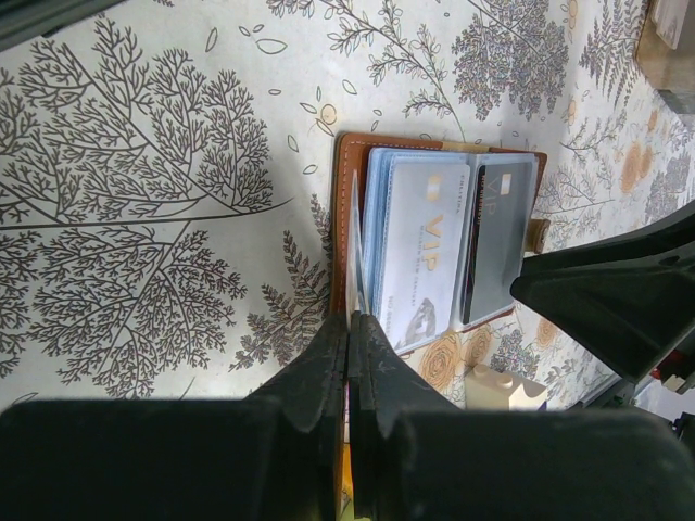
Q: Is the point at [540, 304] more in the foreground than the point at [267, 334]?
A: no
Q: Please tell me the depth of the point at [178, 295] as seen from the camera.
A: 151 mm
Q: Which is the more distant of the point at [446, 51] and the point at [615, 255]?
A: the point at [615, 255]
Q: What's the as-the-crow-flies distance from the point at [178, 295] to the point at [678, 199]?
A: 620 mm
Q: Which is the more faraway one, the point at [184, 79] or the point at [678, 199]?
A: the point at [678, 199]
